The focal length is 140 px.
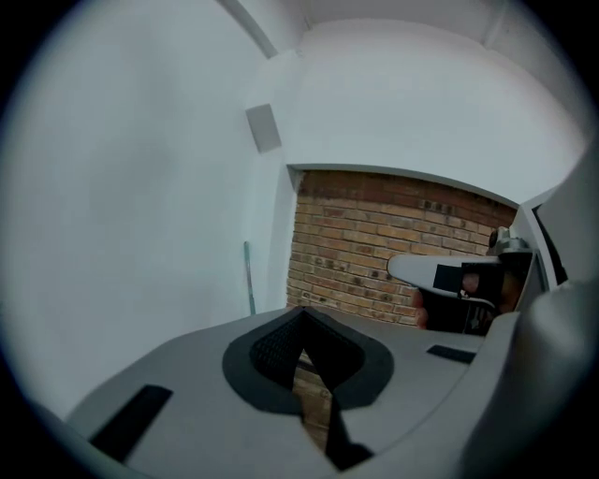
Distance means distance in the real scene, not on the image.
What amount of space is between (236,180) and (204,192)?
174 mm

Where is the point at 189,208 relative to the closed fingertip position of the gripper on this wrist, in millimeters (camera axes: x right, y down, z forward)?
(-401, -162, 312)

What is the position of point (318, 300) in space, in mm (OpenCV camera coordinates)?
(111, 374, 805)

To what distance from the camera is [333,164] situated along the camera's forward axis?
0.601m

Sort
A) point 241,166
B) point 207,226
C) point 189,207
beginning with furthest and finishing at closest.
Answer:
1. point 241,166
2. point 207,226
3. point 189,207

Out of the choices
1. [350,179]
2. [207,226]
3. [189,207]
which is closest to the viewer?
[189,207]

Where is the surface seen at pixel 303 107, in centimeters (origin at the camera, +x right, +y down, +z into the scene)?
(1.9, -72.1, 60.7)

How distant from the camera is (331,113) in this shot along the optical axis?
0.564 meters

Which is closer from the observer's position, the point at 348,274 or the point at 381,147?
the point at 381,147

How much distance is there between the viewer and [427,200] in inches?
22.11

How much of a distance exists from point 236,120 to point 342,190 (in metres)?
0.623

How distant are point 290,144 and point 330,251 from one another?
0.615 meters

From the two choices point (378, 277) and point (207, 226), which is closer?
point (207, 226)

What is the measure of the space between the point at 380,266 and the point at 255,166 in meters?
0.835

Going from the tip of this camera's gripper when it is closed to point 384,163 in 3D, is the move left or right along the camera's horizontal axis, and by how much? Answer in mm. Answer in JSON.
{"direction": "right", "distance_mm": 354}

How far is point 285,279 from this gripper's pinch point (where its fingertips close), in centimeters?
79.6

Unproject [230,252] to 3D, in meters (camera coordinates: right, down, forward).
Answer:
(-0.336, 0.065, 0.641)

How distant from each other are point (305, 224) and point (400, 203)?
20.52 inches

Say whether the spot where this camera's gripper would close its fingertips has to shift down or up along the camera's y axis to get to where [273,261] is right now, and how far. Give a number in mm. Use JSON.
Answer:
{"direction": "down", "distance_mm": 68}

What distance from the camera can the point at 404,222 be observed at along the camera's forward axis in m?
0.616

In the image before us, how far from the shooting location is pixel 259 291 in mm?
724

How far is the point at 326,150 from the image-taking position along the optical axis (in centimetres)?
59.9

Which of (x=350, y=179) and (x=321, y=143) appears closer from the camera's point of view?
(x=321, y=143)

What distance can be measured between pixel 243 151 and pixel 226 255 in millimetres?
507

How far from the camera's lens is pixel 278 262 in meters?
0.778

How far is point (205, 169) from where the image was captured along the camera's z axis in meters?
0.443

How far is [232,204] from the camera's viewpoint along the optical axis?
606mm
